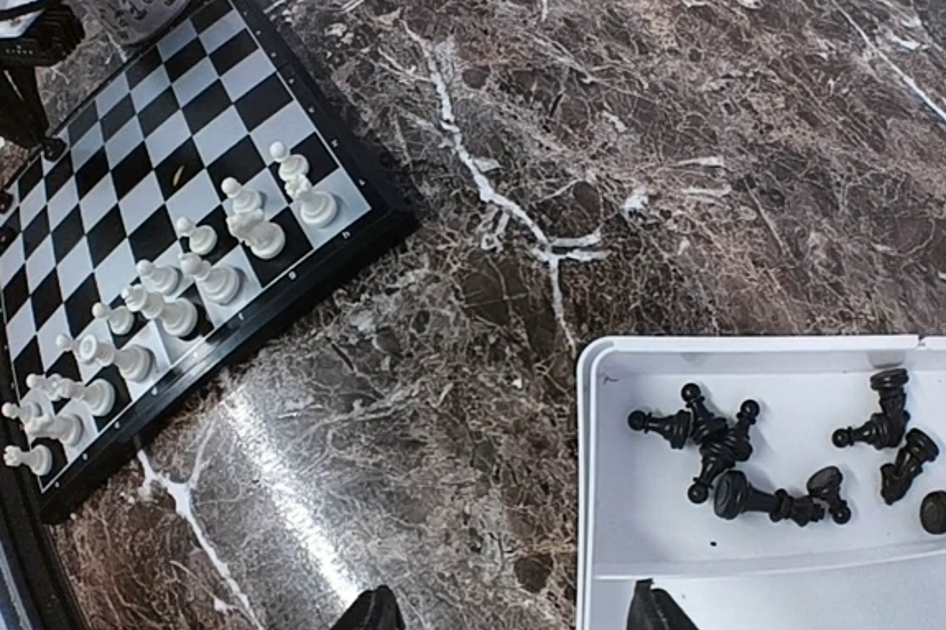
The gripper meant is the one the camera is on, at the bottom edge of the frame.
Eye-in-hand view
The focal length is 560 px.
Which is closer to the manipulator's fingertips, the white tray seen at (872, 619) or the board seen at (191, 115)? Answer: The white tray.
